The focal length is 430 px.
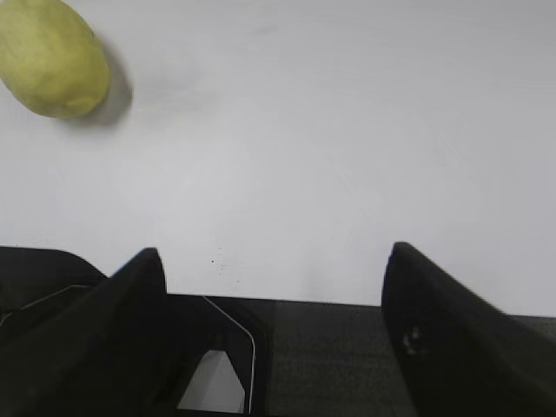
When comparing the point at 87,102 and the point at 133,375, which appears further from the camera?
the point at 87,102

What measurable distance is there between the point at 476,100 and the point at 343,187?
0.11m

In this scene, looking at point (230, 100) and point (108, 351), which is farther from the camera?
point (230, 100)

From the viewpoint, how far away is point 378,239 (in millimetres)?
284

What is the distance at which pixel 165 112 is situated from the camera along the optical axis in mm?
299

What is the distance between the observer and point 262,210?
0.29 metres

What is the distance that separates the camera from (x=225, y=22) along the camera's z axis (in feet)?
1.00

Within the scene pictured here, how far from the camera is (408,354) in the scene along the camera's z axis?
0.340ft

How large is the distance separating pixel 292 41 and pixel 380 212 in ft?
0.44

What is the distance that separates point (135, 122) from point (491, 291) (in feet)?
0.87

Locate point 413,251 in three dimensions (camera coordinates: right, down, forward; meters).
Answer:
(0.035, 0.015, 0.111)

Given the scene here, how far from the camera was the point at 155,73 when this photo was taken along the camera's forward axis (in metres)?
0.30

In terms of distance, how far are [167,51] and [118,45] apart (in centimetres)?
3.5

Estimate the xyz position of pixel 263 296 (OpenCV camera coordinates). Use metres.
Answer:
(-0.011, 0.068, 0.280)

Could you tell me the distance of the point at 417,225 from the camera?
0.28 meters

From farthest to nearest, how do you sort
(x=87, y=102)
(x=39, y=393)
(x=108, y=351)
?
(x=87, y=102), (x=108, y=351), (x=39, y=393)

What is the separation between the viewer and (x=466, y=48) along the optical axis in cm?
29.9

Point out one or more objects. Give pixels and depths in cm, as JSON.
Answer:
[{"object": "yellow fruit", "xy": [52, 56], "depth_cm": 24.5}]
